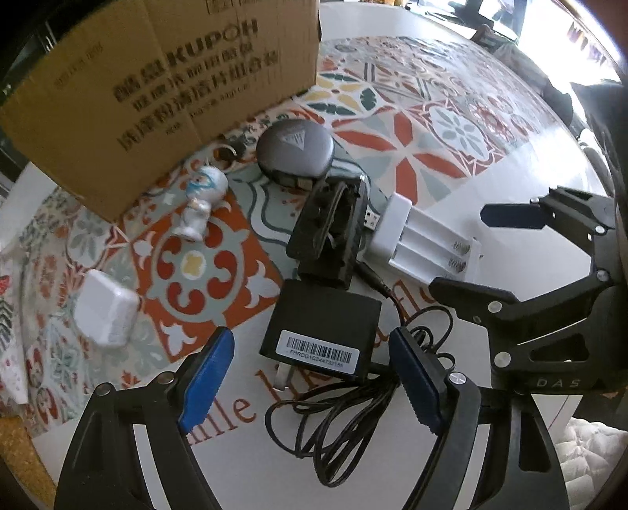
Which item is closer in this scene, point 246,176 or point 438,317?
point 438,317

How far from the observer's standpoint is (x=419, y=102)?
19.8 centimetres

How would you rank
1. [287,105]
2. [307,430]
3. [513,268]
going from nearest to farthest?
[307,430] < [513,268] < [287,105]

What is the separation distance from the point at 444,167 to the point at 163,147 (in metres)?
0.227

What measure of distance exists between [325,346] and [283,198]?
0.103 meters

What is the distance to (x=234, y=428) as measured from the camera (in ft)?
0.395

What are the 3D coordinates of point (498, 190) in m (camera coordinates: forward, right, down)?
(0.171, 0.179, -0.073)

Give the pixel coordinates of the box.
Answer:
(165,90)

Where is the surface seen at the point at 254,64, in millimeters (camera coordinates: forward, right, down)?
(131, -43, -153)

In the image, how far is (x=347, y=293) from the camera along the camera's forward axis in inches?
4.56

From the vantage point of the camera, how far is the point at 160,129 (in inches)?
4.88

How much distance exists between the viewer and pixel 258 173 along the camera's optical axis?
0.166 meters

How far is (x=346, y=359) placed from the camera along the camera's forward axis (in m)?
0.102

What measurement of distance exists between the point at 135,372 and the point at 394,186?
23.4 cm

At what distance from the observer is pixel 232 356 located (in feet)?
0.355

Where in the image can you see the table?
(451, 51)

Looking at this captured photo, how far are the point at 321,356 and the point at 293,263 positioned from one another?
64mm

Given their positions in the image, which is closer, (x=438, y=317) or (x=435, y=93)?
(x=438, y=317)

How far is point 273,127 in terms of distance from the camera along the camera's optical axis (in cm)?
14.6
